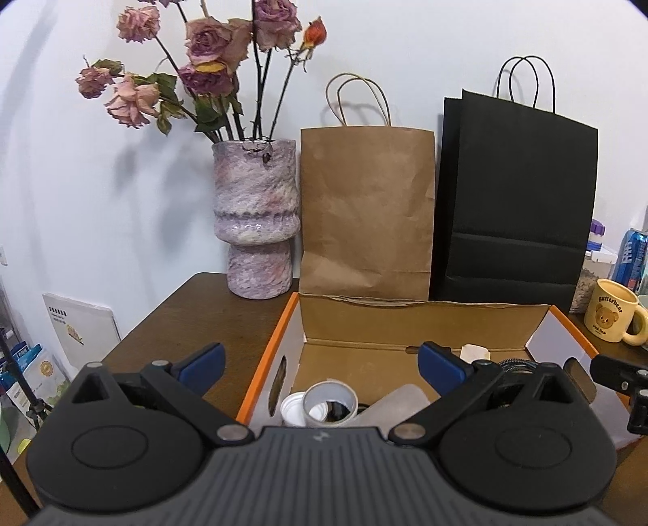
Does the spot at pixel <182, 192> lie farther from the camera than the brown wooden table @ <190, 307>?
yes
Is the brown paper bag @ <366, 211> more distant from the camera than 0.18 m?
yes
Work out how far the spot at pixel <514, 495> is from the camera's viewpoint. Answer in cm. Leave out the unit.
3.4
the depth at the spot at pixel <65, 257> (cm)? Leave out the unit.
64.9
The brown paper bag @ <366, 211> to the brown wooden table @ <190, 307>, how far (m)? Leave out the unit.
0.306
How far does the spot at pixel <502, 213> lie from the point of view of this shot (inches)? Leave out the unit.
14.2
